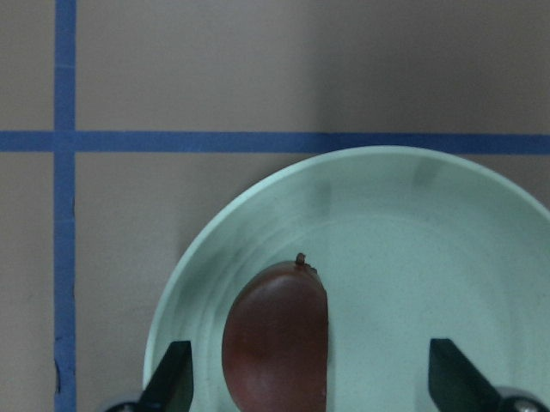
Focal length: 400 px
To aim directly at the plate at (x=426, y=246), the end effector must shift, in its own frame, up.
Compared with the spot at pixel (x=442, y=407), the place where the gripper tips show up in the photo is higher.
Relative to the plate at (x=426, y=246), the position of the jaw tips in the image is lower.
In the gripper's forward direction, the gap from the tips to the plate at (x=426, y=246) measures 3 cm.
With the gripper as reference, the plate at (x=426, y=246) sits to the right.
